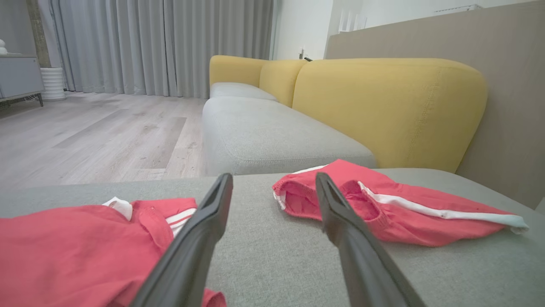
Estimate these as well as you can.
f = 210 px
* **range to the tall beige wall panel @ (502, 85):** 67.0 cm
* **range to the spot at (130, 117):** 195.6 cm
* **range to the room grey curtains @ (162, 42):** 291.1 cm
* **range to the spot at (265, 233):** 25.7 cm
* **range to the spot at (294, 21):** 234.3 cm
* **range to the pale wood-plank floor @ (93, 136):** 144.7 cm
